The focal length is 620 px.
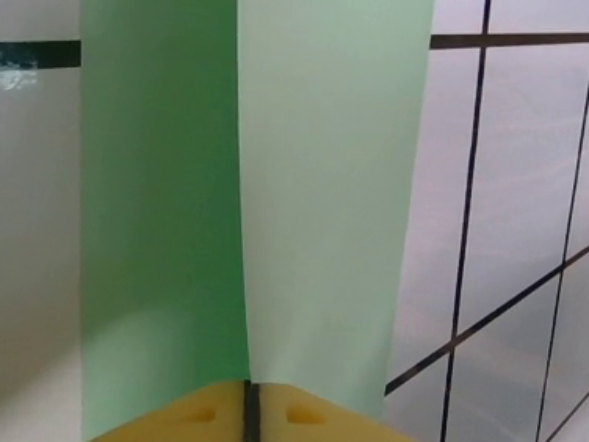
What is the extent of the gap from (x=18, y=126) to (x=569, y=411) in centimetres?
34.6

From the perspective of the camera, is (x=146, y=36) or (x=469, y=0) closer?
(x=146, y=36)

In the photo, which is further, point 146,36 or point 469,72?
point 469,72

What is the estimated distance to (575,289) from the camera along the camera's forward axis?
1.023 ft

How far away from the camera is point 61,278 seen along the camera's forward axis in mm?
98

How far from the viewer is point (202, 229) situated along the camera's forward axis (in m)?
0.119

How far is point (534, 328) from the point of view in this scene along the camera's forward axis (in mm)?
279

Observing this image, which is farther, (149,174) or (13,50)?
(149,174)

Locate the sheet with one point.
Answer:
[325,123]

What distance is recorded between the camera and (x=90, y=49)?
0.092 m

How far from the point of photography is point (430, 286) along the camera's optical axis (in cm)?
19.6

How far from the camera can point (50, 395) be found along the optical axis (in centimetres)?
10.1

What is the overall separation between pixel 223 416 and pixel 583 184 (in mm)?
251

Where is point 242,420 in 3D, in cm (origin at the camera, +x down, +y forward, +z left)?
(2.5, 7.9, 0.7)

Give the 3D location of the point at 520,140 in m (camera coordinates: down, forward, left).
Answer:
(-0.029, 0.223, -0.079)

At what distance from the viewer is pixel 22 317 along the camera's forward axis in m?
0.094

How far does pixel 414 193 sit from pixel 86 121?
0.343 feet

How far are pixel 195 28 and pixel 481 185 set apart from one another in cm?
12.9
